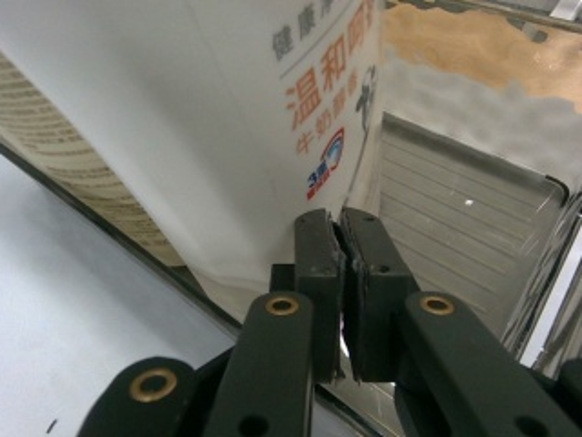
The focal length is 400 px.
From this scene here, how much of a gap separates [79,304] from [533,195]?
22.7 cm

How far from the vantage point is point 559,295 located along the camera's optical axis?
0.531 ft

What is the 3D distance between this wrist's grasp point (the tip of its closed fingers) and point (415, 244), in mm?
86

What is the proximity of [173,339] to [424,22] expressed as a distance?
0.179 metres

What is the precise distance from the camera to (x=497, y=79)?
0.558 ft

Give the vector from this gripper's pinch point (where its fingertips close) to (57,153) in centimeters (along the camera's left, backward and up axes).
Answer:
(8.1, -0.7, 2.6)

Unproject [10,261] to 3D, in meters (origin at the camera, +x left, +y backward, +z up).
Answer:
(0.152, -0.216, -0.023)

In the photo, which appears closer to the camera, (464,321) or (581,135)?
(464,321)

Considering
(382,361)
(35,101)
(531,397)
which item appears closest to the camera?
(531,397)

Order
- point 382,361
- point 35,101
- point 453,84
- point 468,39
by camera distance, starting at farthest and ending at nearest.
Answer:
point 453,84
point 468,39
point 35,101
point 382,361

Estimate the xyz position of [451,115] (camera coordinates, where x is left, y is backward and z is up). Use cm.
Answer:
(-8.2, -20.0, 5.3)

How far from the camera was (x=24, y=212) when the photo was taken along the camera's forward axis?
23.2 cm

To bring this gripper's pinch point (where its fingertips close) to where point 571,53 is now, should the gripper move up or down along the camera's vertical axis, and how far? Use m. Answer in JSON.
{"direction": "up", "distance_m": 0.068}

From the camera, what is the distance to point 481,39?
0.161 metres

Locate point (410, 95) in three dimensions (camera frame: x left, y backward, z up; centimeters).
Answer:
(-6.3, -20.7, 6.5)

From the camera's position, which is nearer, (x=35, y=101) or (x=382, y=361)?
(x=382, y=361)

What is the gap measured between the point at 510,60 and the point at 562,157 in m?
0.053

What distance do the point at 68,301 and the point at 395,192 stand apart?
0.172 metres

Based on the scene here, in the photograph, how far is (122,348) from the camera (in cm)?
18.1

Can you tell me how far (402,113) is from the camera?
220mm

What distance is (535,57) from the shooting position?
0.154 metres

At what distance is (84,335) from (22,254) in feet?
0.222

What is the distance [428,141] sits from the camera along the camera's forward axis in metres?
0.212

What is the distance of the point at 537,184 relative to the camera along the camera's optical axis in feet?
0.619

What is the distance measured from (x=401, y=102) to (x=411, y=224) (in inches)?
2.80

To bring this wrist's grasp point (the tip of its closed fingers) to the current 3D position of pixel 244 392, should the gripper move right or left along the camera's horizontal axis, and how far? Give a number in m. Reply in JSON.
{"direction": "left", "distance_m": 0.017}

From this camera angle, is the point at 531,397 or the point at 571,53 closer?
the point at 531,397
